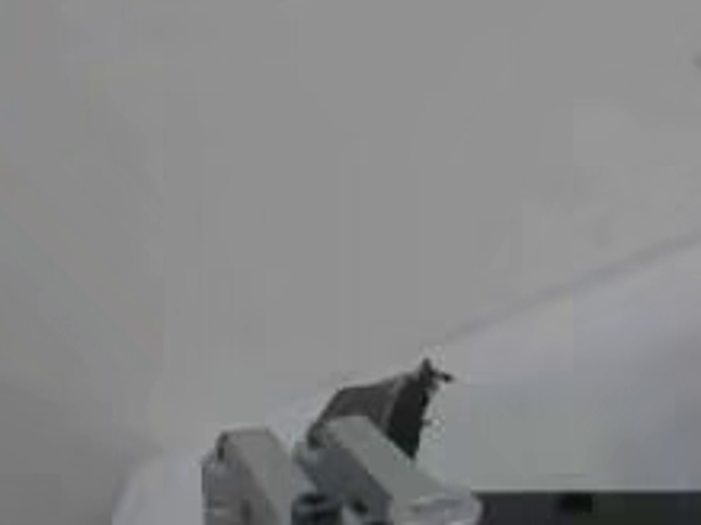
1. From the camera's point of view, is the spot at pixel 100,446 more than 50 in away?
no
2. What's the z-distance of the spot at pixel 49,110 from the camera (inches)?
25.3 in
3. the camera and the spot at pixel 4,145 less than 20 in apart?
no
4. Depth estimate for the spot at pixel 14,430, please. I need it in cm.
70.3 cm
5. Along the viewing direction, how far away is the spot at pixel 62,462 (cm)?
71.0 cm
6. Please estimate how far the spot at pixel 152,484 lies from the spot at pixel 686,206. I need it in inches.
14.8 in
